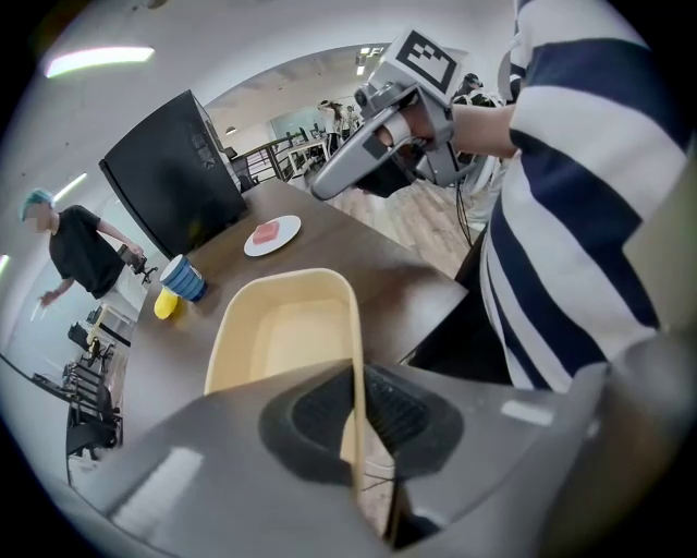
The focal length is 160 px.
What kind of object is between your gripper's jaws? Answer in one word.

Container

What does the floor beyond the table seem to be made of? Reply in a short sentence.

It looks like wood or wood-effect planks.

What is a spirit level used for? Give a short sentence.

It is used to check whether a surface is perfectly horizontal or vertical.

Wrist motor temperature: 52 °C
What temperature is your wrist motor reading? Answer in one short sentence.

The wrist motor is at 52 °C.

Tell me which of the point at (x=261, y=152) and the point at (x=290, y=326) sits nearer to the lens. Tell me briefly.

Closer: the point at (x=290, y=326)

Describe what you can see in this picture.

A gripper holds the edge of a cream-coloured tub at a brown table with a plate, a blue cup and a yellow object on it, while someone in a striped top holds another gripper-like device and a person with blue-green hair stands in the background.

